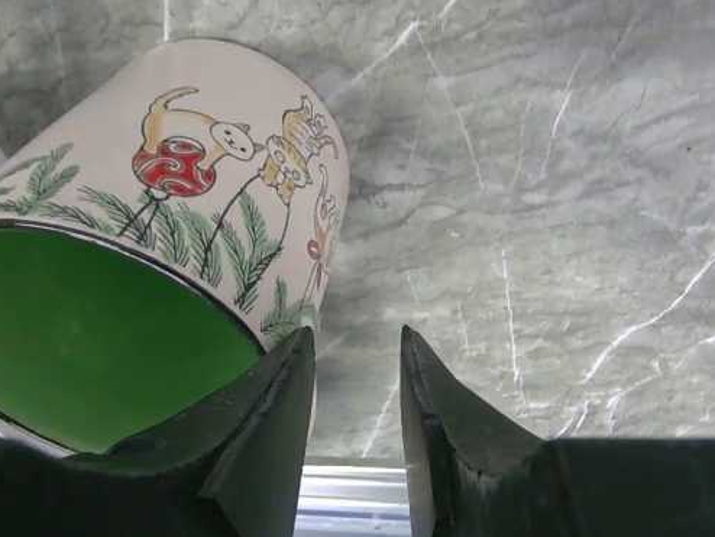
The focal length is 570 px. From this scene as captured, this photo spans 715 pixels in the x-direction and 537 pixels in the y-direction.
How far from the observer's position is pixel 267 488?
99 mm

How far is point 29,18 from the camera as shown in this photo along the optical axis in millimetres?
207

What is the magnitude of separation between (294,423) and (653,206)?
168 millimetres

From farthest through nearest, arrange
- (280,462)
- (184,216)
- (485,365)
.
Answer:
1. (485,365)
2. (184,216)
3. (280,462)

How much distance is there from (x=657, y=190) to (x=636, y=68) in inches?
2.00

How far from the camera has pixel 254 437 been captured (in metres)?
0.088

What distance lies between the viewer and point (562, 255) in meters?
0.239

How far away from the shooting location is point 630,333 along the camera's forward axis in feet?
0.862

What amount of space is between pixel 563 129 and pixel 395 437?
0.216 m

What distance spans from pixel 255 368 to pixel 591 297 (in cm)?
18.6

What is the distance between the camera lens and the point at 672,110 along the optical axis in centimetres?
19.3

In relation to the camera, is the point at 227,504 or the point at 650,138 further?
the point at 650,138

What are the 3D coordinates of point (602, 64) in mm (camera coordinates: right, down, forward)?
(82, -68, 186)

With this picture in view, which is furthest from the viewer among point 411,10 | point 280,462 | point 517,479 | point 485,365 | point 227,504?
point 485,365

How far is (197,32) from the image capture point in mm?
201

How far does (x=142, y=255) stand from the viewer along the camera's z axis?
12.2 centimetres

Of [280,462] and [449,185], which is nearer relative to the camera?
[280,462]

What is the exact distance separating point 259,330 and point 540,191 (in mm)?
135

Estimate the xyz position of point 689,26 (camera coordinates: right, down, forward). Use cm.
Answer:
(10.5, -7.6, 17.5)

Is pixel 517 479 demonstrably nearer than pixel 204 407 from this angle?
Yes

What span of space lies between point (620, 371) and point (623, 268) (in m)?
0.068

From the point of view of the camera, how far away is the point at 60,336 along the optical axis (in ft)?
0.637

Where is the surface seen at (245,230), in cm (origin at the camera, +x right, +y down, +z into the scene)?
(-2.8, -0.9, 14.4)
